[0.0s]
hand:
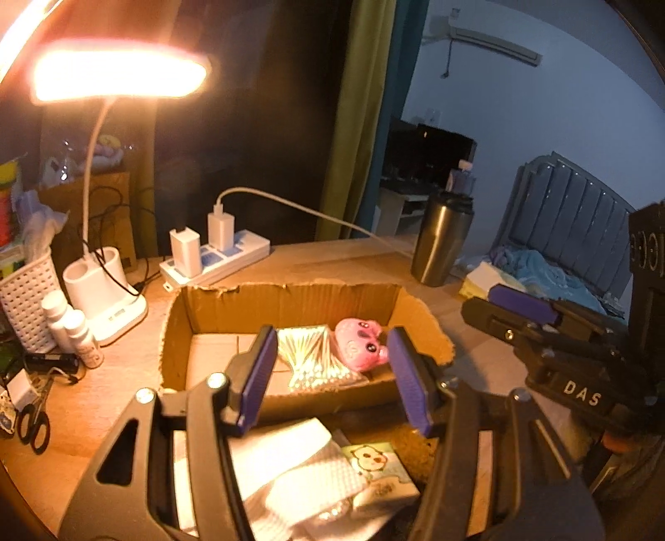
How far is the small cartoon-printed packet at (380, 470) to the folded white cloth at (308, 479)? The distance is about 55 millimetres.
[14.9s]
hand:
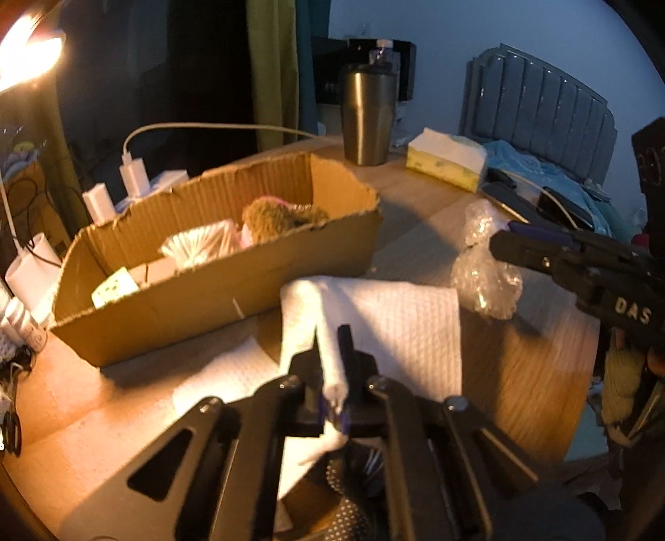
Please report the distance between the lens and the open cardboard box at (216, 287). 139 millimetres from the camera.
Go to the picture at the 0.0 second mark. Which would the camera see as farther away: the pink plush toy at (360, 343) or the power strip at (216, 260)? The power strip, it's more distant.
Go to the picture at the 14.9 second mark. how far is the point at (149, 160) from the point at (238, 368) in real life It's about 738 millimetres.
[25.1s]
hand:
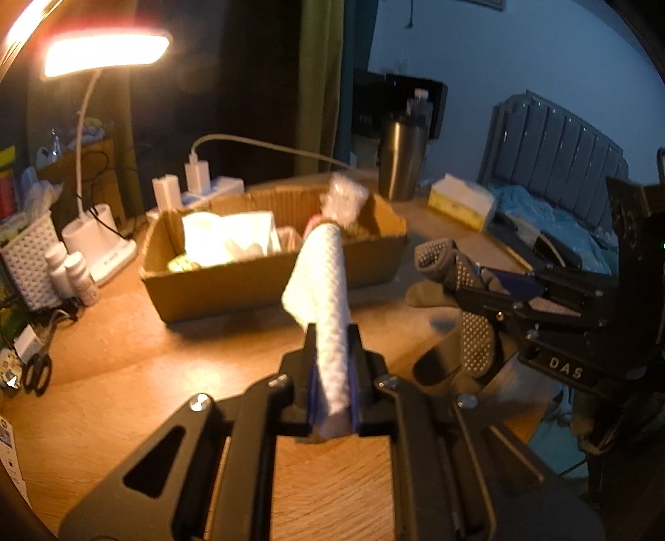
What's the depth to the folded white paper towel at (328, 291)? About 122 millimetres.
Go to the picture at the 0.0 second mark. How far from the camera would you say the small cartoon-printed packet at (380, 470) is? Roughly 138 millimetres.
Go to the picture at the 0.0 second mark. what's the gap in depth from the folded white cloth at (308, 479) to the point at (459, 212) 242 millimetres behind.
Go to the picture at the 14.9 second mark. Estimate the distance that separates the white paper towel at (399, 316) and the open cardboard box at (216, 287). The distance is about 108 millimetres.
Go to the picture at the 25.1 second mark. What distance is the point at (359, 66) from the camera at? Close to 1205 millimetres.
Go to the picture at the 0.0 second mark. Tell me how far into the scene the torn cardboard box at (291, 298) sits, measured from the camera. Roughly 271 millimetres from the viewpoint.
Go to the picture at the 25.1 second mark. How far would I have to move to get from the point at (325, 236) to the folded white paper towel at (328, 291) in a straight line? I'd say 42 millimetres.
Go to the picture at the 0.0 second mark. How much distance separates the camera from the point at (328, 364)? Maybe 232 millimetres.
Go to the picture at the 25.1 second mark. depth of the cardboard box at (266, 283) Around 217 millimetres.
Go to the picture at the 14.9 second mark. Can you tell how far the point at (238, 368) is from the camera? 147 millimetres or so.
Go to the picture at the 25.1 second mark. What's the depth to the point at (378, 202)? It's 298 millimetres away.
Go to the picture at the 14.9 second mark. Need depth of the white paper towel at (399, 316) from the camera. It's about 141 millimetres away.
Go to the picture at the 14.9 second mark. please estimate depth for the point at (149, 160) It's roughly 561 millimetres from the lens.
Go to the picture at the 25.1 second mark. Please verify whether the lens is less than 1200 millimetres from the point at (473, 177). No
